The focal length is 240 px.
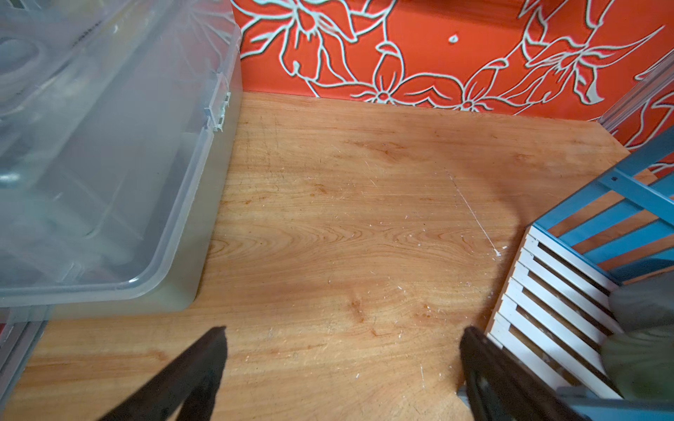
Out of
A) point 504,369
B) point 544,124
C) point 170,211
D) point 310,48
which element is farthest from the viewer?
point 544,124

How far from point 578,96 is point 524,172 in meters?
0.359

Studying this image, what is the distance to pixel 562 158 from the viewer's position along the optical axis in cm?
54.5

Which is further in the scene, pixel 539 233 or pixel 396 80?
pixel 396 80

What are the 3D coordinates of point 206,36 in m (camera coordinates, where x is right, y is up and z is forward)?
(-0.164, 0.192, 0.288)

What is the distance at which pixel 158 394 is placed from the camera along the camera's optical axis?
6.4cm

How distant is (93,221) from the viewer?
0.446ft

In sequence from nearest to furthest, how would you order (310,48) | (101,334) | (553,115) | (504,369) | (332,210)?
(504,369) → (101,334) → (332,210) → (310,48) → (553,115)

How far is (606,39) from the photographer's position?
52.9 cm

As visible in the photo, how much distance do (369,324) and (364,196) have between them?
0.600ft

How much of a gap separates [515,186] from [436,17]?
348 mm

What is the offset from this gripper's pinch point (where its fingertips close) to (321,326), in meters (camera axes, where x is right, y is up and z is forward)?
(-0.023, -0.085, 0.181)

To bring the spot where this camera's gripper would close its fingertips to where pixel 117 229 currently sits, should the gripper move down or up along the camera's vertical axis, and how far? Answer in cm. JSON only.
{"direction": "up", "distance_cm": 3.5}

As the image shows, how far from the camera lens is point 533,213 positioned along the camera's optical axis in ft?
1.407

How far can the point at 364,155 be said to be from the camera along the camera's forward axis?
44.9 centimetres

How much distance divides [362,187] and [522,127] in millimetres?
487

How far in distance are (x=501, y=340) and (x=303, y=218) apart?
0.969 ft

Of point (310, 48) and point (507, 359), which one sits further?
point (310, 48)

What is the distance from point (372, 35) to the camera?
474mm

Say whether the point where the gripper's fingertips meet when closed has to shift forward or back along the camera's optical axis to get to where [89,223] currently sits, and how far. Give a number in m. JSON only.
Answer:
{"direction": "forward", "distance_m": 0.038}

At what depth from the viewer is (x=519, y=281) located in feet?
1.096

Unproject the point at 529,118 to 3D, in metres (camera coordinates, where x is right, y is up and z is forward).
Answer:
(0.497, 0.210, 0.622)

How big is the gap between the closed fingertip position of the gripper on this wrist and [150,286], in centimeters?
16.3

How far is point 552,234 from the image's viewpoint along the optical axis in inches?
15.35

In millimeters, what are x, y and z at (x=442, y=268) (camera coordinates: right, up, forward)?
(147, -88, 342)

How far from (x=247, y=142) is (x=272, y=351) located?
1.035 feet
